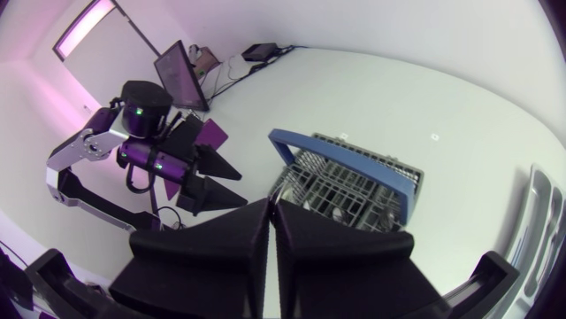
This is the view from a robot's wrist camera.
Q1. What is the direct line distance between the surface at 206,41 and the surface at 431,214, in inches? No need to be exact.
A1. 84 in

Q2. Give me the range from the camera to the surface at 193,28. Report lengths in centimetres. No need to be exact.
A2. 169 cm

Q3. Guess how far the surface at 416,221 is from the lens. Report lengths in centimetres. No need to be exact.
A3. 29 cm

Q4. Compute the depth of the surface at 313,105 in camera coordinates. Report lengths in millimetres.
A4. 617 mm

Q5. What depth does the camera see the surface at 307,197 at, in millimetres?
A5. 308 mm

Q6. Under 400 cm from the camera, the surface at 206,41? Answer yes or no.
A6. yes

